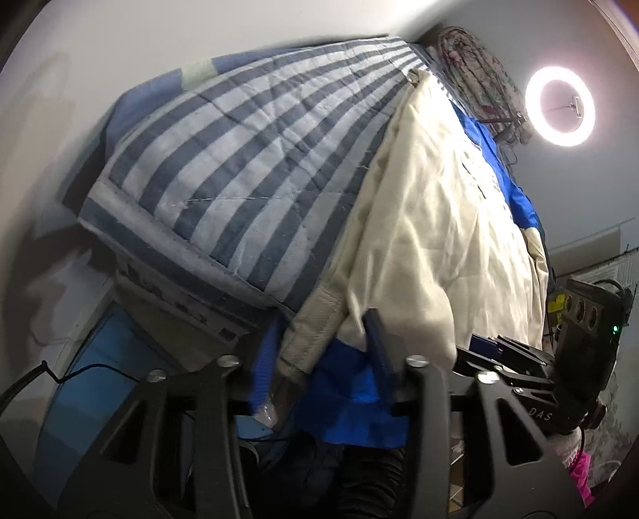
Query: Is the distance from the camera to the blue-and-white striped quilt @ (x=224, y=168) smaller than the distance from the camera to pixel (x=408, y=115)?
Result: Yep.
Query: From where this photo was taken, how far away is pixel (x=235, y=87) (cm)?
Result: Roughly 12.2 centimetres from the viewpoint.
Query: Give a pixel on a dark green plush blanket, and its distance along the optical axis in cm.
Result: This image doesn't seem to have a dark green plush blanket in it.
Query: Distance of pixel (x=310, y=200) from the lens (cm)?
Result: Maybe 13.9 centimetres.
